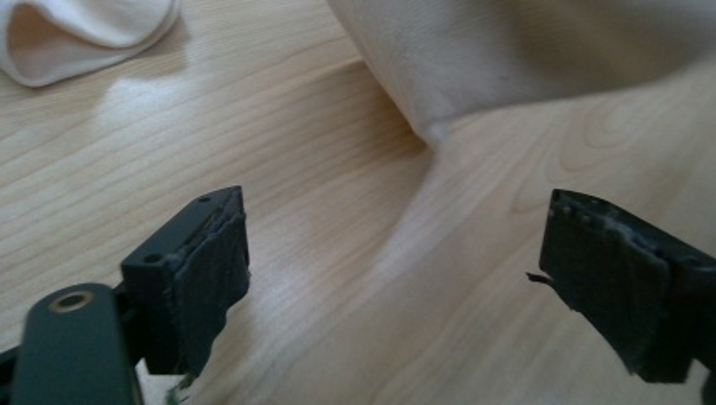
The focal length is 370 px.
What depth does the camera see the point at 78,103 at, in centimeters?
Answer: 13.8 cm
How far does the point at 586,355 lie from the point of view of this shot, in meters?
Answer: 0.126 m
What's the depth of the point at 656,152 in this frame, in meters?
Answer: 0.206 m
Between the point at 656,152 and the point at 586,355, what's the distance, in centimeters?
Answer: 14.6 cm
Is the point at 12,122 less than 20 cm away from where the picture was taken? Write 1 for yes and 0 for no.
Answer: 1
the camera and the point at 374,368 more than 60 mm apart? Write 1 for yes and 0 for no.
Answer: 1
